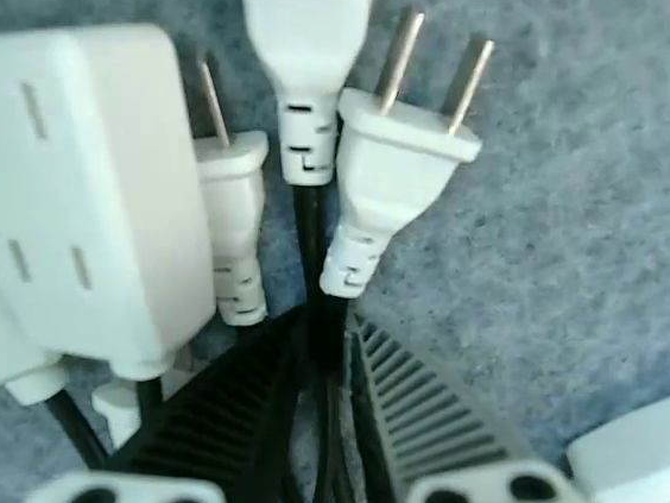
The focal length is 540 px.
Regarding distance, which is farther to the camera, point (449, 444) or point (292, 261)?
point (292, 261)

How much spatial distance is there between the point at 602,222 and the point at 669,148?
0.75 inches

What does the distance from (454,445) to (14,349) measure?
8.2cm

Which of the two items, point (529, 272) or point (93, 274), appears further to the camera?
point (529, 272)

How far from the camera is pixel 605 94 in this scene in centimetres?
10.4

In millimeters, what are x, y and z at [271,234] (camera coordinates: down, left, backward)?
(-4, 14, -120)

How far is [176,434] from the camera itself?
91 millimetres

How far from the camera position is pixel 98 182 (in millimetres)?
78

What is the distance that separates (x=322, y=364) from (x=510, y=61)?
3.04 inches

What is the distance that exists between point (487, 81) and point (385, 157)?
0.087ft

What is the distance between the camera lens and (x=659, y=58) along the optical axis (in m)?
0.10

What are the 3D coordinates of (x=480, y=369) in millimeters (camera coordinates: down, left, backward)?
(29, -35, -130)

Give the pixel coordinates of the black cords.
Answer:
(315,231)

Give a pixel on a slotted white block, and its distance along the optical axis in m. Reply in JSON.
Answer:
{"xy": [82, 201], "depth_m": 0.079}

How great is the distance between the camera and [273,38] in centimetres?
8.9

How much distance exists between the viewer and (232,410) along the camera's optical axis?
0.317 feet

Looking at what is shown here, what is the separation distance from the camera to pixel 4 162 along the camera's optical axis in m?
0.08

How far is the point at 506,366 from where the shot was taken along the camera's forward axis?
0.424 feet
